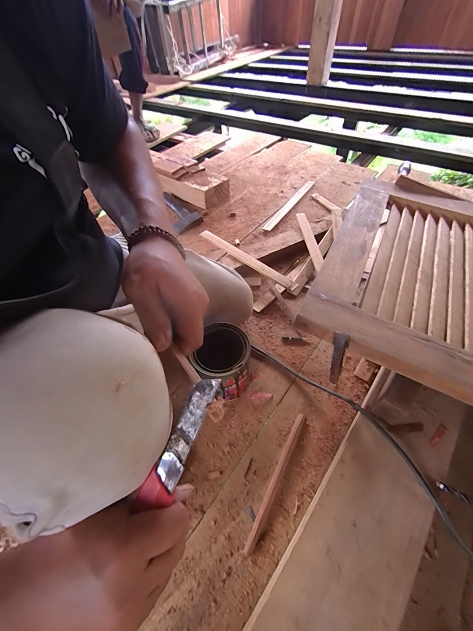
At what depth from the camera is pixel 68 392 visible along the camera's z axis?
139 millimetres

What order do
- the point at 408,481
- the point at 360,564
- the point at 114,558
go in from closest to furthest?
the point at 114,558 → the point at 360,564 → the point at 408,481

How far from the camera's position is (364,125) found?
6.719ft

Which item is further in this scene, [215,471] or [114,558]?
[215,471]

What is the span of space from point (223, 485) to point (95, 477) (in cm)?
34.7

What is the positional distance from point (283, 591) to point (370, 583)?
0.100m

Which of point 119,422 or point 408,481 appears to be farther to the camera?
point 408,481

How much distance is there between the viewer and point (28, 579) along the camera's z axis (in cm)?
17.4

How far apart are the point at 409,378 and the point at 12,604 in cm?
46.0

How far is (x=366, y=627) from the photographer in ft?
0.892

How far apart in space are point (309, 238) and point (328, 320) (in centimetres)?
45.6

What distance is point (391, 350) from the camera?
14.10 inches

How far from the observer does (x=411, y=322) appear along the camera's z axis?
0.400 m

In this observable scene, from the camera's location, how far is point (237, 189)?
106.9cm

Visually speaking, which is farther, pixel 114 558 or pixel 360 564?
pixel 360 564

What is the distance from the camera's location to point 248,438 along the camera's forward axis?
47.9 cm

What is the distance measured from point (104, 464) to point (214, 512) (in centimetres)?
34.5

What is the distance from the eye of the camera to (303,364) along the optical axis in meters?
0.562

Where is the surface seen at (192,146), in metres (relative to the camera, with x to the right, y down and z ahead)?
(-0.236, -0.902, 1.355)

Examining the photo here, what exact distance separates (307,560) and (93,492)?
0.303m

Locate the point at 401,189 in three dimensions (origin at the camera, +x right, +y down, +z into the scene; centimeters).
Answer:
(40.6, -31.1, 62.5)

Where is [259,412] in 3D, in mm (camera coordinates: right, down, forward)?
(45, 192, 503)

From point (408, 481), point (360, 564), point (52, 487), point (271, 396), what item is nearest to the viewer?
point (52, 487)
